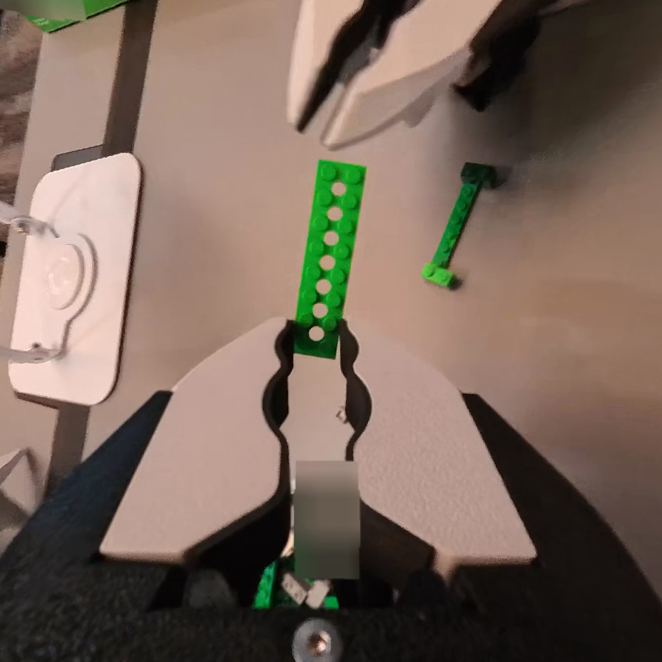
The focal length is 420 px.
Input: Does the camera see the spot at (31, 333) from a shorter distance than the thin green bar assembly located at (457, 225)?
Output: no
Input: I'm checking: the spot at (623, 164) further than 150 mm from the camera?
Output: yes
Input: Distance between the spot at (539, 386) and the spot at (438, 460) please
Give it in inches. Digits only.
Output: 6.2
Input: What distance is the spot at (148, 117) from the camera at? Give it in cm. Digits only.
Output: 37.8
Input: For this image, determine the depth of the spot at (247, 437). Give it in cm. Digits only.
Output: 8.1
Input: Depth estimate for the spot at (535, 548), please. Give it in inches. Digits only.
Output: 2.5
